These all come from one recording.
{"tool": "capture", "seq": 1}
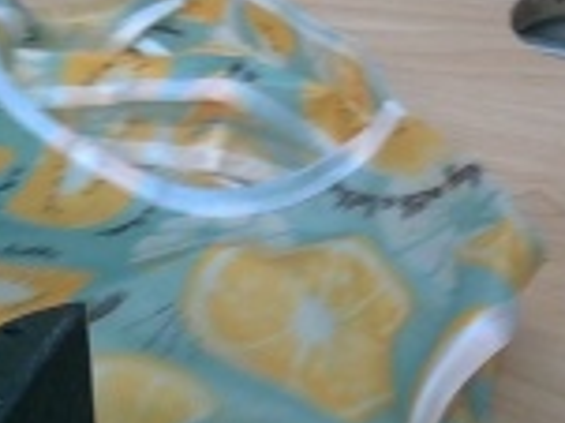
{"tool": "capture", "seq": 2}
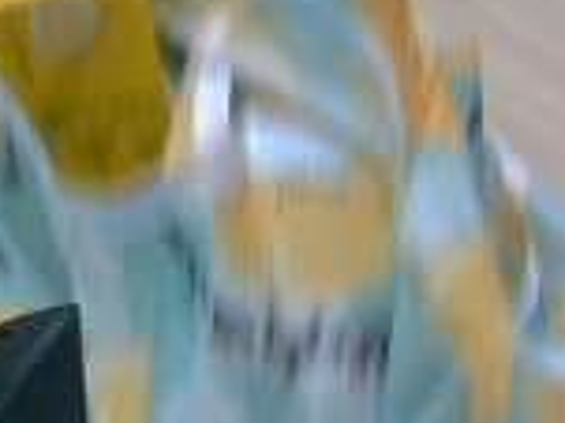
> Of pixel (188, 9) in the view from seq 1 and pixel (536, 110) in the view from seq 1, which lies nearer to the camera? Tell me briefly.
That would be pixel (536, 110) in the view from seq 1.
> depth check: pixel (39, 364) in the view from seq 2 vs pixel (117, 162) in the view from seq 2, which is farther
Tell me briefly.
pixel (117, 162) in the view from seq 2
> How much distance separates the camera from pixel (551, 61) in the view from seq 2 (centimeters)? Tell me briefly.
The depth is 31.9 centimetres.
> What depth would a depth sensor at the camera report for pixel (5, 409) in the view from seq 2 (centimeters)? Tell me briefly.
It's 7.3 centimetres away.
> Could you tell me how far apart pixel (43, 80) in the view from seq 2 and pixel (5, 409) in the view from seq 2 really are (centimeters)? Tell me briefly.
Around 12.1 centimetres, point to point.
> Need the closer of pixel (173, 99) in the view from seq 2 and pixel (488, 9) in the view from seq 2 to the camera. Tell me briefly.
Pixel (173, 99) in the view from seq 2, I think.
